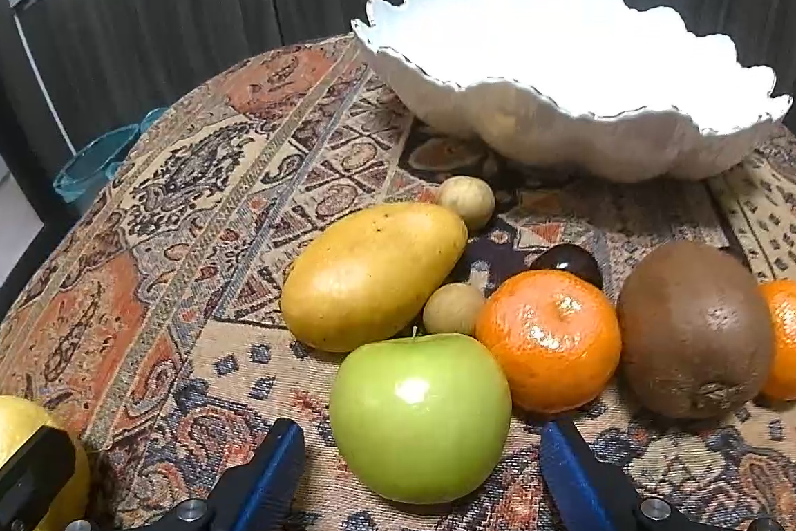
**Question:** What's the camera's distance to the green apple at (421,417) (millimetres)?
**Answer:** Around 98mm

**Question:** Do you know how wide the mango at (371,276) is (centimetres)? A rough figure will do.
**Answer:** Around 5cm

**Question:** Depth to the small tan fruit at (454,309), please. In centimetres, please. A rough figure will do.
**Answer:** Around 14cm

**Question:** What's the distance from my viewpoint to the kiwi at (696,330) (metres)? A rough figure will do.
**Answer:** Around 0.10m

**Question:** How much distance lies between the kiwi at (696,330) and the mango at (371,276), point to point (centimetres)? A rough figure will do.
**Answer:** Around 10cm

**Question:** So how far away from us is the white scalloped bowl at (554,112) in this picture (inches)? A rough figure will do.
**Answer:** Around 6in

